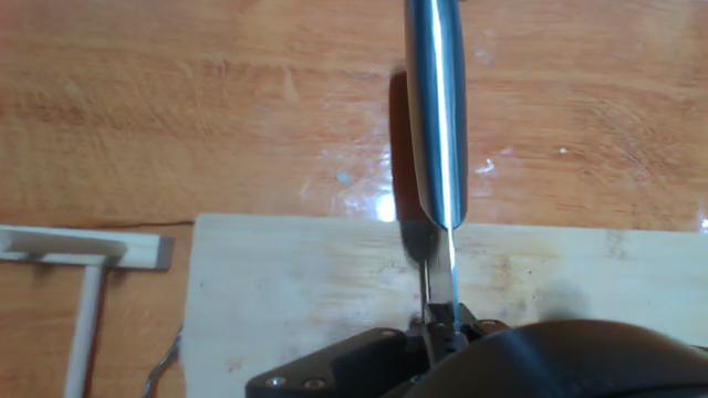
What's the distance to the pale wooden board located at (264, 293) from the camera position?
Maybe 27.2 cm.
